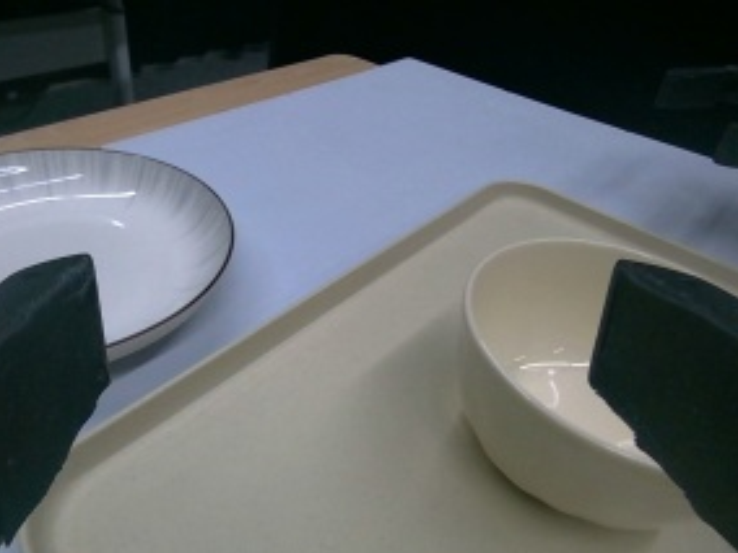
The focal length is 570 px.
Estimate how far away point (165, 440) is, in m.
0.225
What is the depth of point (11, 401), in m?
0.066
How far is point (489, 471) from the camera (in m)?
0.229
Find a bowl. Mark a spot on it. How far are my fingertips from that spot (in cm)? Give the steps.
Where the fingertips would meet: at (334, 287), depth ≈ 10.8 cm
Bowl: at (552, 377), depth ≈ 26.6 cm
Ahead = object depth - fingertip depth = 26.6 - 10.8 = 15.8 cm
Right of the fingertips ≈ 11.0 cm
Down from the fingertips ≈ 3.6 cm
Straight-line distance = √(ahead² + right² + down²) = √(15.8² + 11.0² + 3.6²) = 19.6 cm
